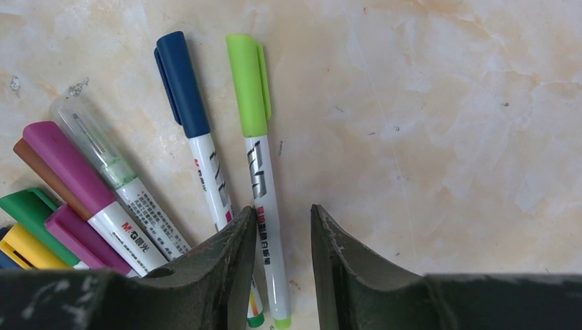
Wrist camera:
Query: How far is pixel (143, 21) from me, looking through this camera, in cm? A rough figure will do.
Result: 13
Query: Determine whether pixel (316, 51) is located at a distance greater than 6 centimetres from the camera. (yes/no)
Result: yes
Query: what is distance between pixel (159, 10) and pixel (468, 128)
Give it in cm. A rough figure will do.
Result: 15
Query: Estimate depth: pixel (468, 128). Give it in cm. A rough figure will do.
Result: 15
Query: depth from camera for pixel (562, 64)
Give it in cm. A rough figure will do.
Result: 15
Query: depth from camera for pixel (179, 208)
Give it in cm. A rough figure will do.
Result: 15
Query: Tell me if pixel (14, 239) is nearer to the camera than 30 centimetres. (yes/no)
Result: yes
